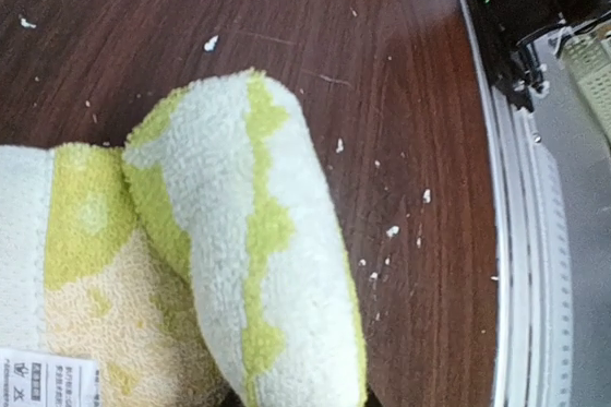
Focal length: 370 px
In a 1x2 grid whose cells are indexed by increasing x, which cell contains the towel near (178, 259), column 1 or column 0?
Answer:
Column 0.
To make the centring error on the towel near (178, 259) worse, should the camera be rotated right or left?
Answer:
Right.
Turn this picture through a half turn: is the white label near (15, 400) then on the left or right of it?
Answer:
Right.
